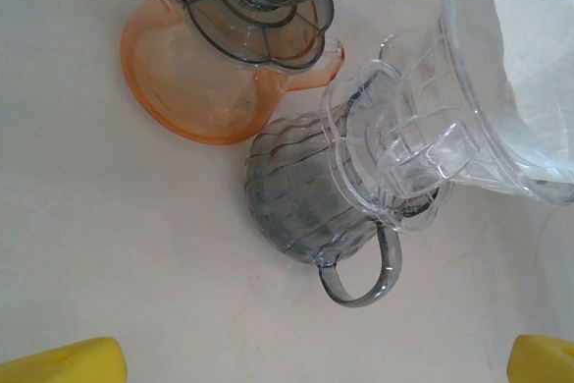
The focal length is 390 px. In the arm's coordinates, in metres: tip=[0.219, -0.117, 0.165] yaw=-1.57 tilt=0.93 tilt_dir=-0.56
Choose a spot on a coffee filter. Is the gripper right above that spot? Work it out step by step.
Coffee filter: at (545, 76)
Going straight down, the gripper lands at: (158, 344)
Offset right in the image: about 0.089 m
Offset up in the image: about 0.099 m
Image right, in the arm's axes = (cos(yaw), sin(yaw)) = (cos(-1.57), sin(-1.57)) = (0.001, -1.000)
Image up, in the arm's axes = (-sin(yaw), cos(yaw)) = (1.000, 0.001)
Move = offset right * image right + offset up * image up = 0.089 * (0.001, -1.000) + 0.099 * (1.000, 0.001) = (0.099, -0.089) m
New position = tip + move = (0.219, -0.117) + (0.099, -0.089) = (0.318, -0.206) m
Distance to move = sqrt(0.099^2 + (-0.089)^2) = 0.133 m
Lined up (within 0.02 m)? 0.133 >= 0.02, so no
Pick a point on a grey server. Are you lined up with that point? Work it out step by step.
Grey server: at (299, 202)
Going straight down, the gripper lands at: (158, 344)
Offset right in the image: about 0.057 m
Offset up in the image: about 0.077 m
Image right, in the arm's axes = (cos(yaw), sin(yaw)) = (cos(-1.57), sin(-1.57)) = (0.001, -1.000)
Image up, in the arm's axes = (-sin(yaw), cos(yaw)) = (1.000, 0.001)
Move = offset right * image right + offset up * image up = 0.057 * (0.001, -1.000) + 0.077 * (1.000, 0.001) = (0.077, -0.057) m
New position = tip + move = (0.219, -0.117) + (0.077, -0.057) = (0.296, -0.174) m
Distance to move = sqrt(0.077^2 + (-0.057)^2) = 0.096 m
Lined up (within 0.02 m)? 0.096 >= 0.02, so no
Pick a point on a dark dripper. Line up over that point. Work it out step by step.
Dark dripper: at (244, 13)
Going straight down, the gripper lands at: (158, 344)
Offset right in the image: about 0.001 m
Offset up in the image: about 0.151 m
Image right, in the arm's axes = (cos(yaw), sin(yaw)) = (cos(-1.57), sin(-1.57)) = (0.001, -1.000)
Image up, in the arm's axes = (-sin(yaw), cos(yaw)) = (1.000, 0.001)
Move = offset right * image right + offset up * image up = 0.001 * (0.001, -1.000) + 0.151 * (1.000, 0.001) = (0.151, -0.001) m
New position = tip + move = (0.219, -0.117) + (0.151, -0.001) = (0.370, -0.118) m
Distance to move = sqrt(0.151^2 + (-0.001)^2) = 0.151 m
Lined up to begin with (within 0.02 m)? 0.151 >= 0.02, so no
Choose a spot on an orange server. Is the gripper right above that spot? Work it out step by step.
Orange server: at (191, 86)
Going straight down, the gripper lands at: (158, 344)
Offset right in the image: about 0.003 m
Offset up in the image: about 0.162 m
Image right, in the arm's axes = (cos(yaw), sin(yaw)) = (cos(-1.57), sin(-1.57)) = (0.001, -1.000)
Image up, in the arm's axes = (-sin(yaw), cos(yaw)) = (1.000, 0.001)
Move = offset right * image right + offset up * image up = 0.003 * (0.001, -1.000) + 0.162 * (1.000, 0.001) = (0.162, -0.003) m
New position = tip + move = (0.219, -0.117) + (0.162, -0.003) = (0.381, -0.120) m
Distance to move = sqrt(0.162^2 + (-0.003)^2) = 0.162 m
Lined up (within 0.02 m)? 0.162 >= 0.02, so no
